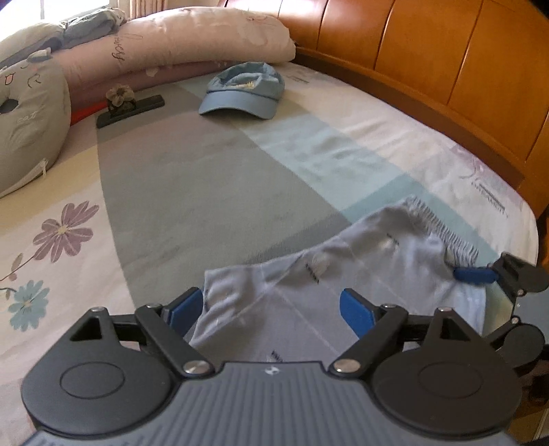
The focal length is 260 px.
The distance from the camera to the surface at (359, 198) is 31.6 cm.
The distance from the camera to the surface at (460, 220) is 30.3 cm.
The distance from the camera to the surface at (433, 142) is 46.7 cm.
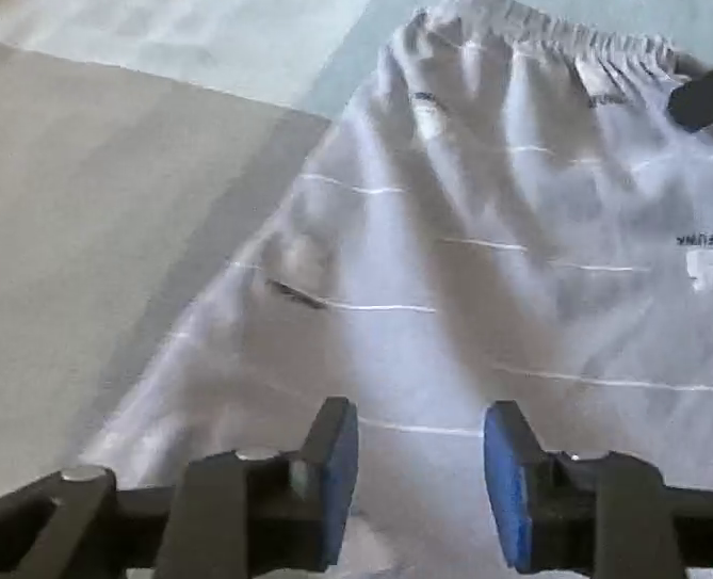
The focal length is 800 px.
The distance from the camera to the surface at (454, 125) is 31.8 cm.
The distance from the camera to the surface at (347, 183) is 30.3 cm.
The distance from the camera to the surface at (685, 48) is 35.6 cm.
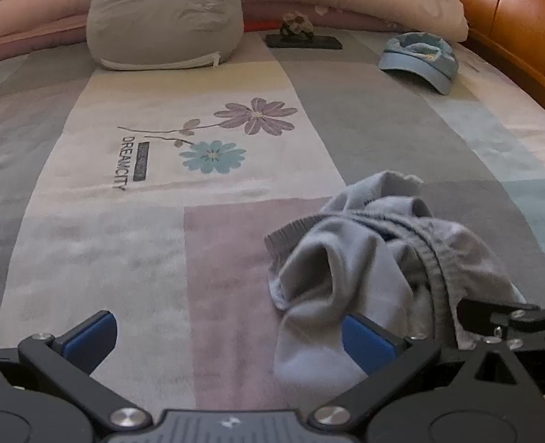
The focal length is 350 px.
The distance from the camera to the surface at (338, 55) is 65.0 cm.
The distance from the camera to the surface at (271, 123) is 44.3 cm.
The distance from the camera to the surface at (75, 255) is 27.4 cm.
